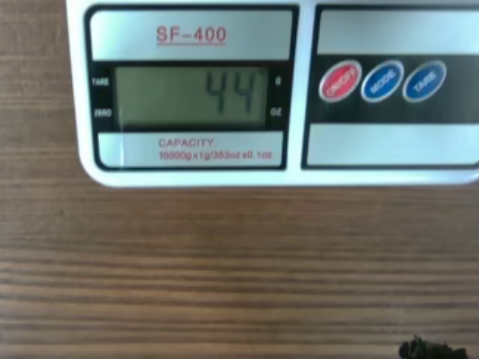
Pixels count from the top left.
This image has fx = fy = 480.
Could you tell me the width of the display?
1.9cm
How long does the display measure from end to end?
5.0cm
